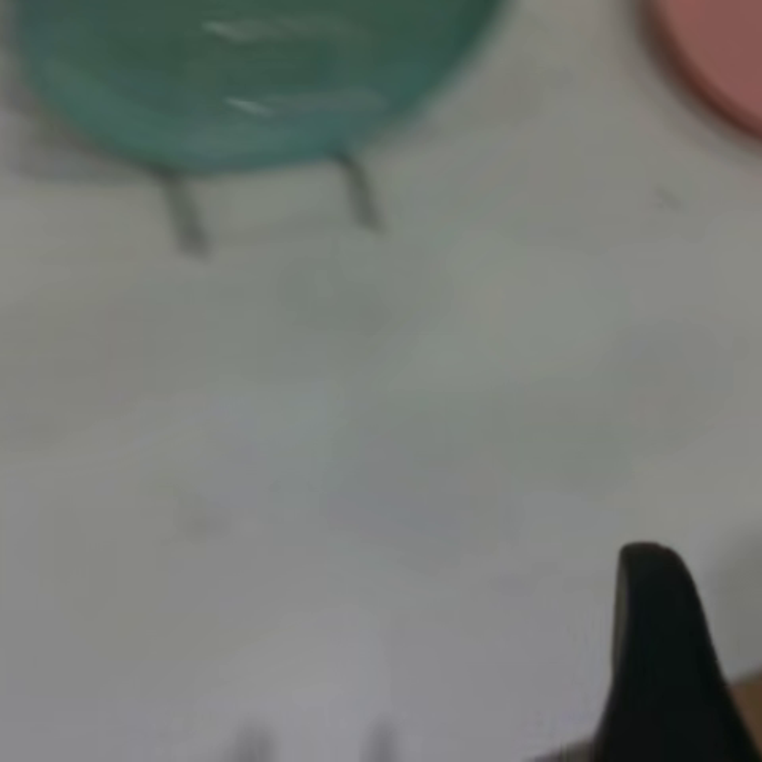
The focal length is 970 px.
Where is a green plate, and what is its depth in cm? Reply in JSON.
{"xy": [191, 86], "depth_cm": 42.8}
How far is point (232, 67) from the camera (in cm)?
43.3
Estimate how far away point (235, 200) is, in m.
0.463
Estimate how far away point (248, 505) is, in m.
0.414
